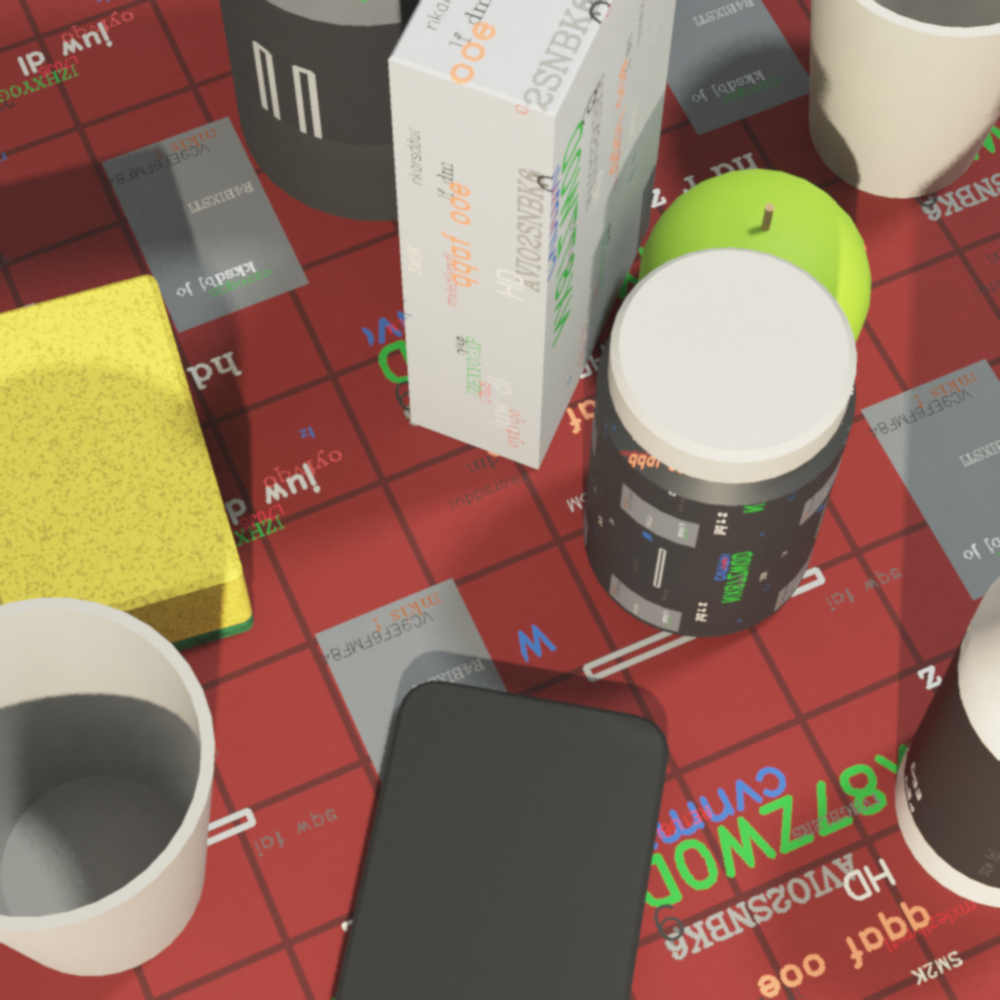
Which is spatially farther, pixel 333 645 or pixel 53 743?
pixel 333 645

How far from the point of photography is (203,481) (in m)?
0.605

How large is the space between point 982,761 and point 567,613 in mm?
144

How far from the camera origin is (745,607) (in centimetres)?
60.7

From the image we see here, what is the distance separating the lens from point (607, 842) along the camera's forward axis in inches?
23.37

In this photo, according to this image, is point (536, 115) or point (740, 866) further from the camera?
point (740, 866)

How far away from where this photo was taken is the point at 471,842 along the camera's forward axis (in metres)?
0.593

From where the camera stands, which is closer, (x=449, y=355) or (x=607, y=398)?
(x=607, y=398)

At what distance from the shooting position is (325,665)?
0.624 meters

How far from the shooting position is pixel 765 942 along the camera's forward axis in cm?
59.1

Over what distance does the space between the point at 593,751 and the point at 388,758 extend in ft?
0.180

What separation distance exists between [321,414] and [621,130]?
13.4cm

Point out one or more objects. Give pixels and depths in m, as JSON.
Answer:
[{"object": "box", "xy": [519, 200], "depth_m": 0.530}, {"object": "sponge", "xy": [111, 468], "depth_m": 0.607}]

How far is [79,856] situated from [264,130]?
0.720 feet

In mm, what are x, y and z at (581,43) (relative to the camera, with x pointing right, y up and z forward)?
(18, 101, 502)

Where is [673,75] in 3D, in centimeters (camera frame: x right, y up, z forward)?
(5.5, 13.3, 71.1)

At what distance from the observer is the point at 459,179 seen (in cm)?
53.2

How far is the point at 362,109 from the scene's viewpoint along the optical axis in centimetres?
63.5
